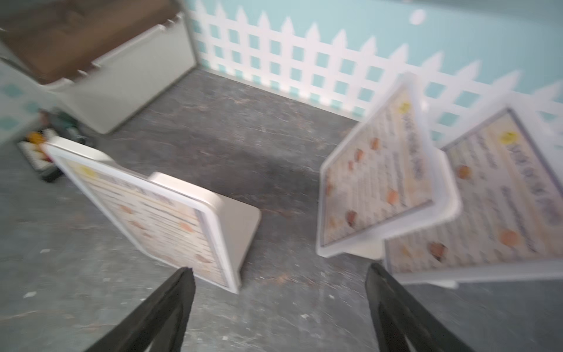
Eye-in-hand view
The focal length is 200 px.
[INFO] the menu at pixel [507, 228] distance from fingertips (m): 0.234
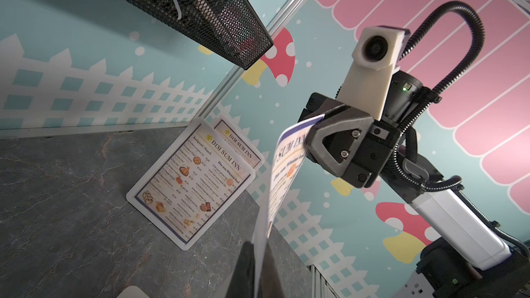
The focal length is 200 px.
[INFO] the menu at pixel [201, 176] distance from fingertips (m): 0.328
